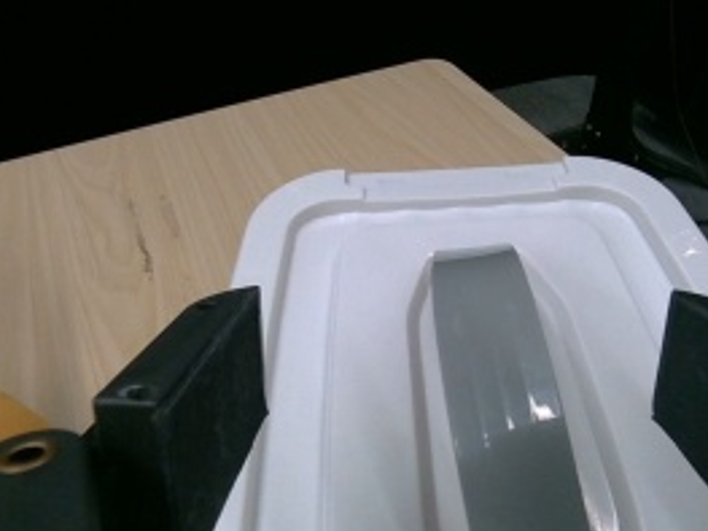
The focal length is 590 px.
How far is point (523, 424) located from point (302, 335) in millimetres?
86

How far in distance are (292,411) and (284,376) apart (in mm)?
13

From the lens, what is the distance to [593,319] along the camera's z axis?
0.196 metres

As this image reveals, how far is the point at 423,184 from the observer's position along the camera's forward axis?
9.44 inches

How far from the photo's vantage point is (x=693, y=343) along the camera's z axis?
0.282ft

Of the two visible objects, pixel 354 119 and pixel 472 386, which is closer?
pixel 472 386

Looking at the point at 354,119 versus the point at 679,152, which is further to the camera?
the point at 679,152

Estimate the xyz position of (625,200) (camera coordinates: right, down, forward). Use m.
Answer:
(0.108, -0.026, 0.224)

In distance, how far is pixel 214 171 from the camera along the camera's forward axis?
0.498 m

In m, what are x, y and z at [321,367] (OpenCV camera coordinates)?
(-0.010, 0.031, 0.181)

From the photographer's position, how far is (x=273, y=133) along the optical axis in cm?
53.5

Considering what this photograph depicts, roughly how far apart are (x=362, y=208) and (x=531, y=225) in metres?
0.068

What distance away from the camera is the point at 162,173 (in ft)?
1.644

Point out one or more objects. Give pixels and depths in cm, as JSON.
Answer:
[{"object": "grey handle", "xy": [499, 392], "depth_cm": 12.9}, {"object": "white lid", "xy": [356, 362], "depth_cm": 18.0}]

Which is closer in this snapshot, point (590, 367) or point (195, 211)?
point (590, 367)

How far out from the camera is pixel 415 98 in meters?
0.566

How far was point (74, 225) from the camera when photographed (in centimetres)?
45.9
